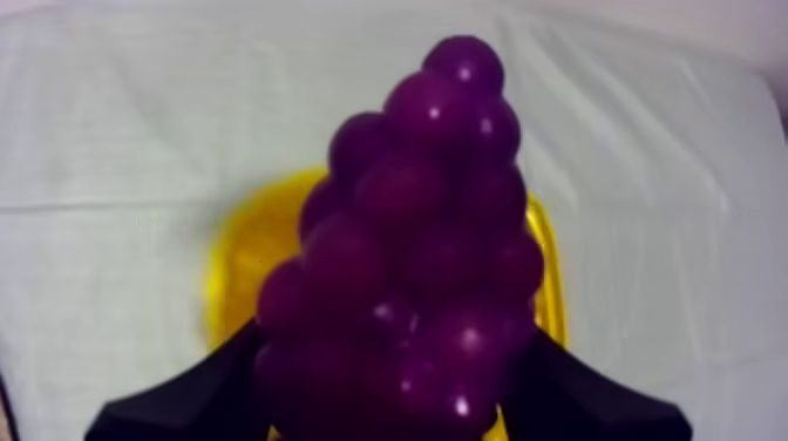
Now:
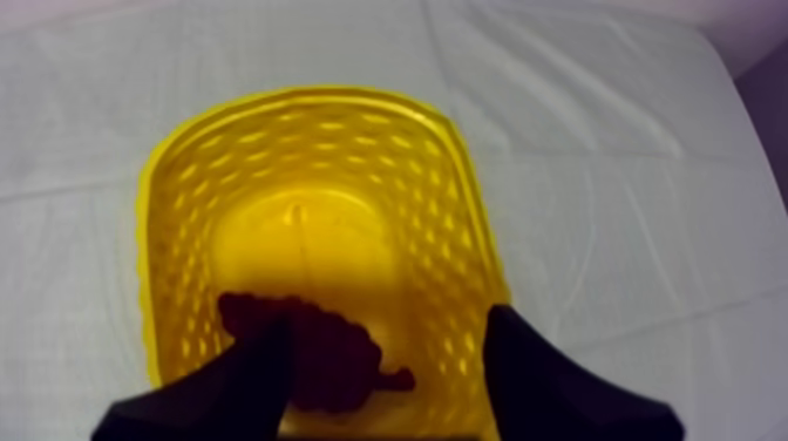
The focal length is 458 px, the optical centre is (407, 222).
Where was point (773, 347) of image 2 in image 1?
[774, 399]
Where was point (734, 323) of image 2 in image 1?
[745, 375]
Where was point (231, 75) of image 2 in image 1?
[295, 90]
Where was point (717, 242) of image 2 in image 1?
[743, 297]
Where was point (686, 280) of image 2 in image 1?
[711, 335]
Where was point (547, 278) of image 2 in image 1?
[590, 330]
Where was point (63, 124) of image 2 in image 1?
[105, 128]
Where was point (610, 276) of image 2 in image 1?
[645, 329]
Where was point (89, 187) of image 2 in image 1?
[137, 205]
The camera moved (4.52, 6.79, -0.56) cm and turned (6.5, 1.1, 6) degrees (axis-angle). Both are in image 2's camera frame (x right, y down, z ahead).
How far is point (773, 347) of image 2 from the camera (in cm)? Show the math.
In image 1: (774, 399)
Lens distortion: too large to triangulate
Estimated depth ≈ 37.8 cm
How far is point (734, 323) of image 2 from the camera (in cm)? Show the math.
In image 1: (745, 375)
Lens distortion: too large to triangulate
Estimated depth ≈ 37.4 cm
